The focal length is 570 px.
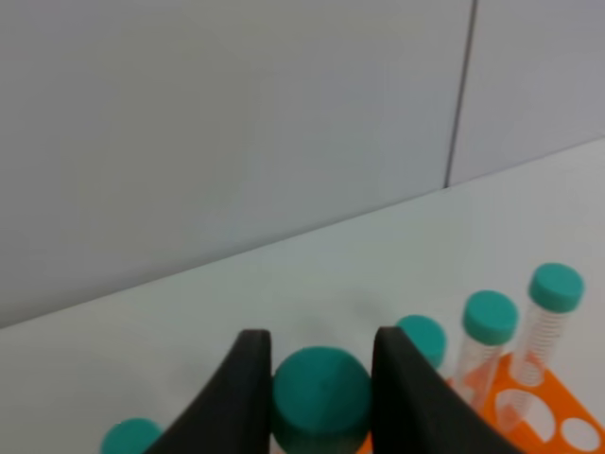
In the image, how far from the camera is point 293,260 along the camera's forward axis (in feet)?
1.275

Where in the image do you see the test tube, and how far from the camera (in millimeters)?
(322, 395), 109 millimeters

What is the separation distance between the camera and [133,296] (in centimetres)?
36.0

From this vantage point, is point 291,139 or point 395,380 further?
point 291,139

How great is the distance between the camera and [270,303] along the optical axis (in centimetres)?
35.7

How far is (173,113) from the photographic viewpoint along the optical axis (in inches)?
12.27

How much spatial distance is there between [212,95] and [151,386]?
0.160m

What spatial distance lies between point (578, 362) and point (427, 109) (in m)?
0.186

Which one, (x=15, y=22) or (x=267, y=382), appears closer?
(x=267, y=382)

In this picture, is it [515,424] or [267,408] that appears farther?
[515,424]

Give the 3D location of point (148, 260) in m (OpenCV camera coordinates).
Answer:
(-0.102, 0.019, 0.368)

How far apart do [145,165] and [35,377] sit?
0.129 metres

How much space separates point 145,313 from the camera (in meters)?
0.349

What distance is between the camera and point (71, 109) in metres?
0.285

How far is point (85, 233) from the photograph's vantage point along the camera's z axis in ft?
1.096

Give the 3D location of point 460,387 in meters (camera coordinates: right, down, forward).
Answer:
(0.064, 0.066, 0.243)

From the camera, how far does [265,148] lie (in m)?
0.354

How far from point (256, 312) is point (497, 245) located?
0.571 feet
